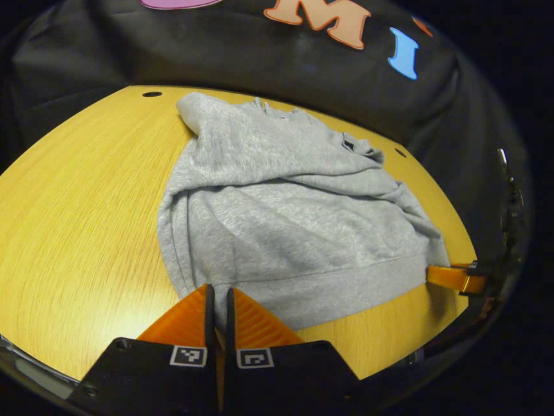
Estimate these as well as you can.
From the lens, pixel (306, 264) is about 17.7 cm away.
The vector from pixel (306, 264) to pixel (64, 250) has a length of 21.9 cm.
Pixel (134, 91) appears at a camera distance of 40.9 cm.
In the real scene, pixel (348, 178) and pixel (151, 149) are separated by 28.9 cm, point to point.
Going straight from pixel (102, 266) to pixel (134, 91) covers 60.3 cm.
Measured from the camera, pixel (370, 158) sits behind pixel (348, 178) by 6.1 cm.
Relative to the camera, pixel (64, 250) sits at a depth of 10.1 cm.
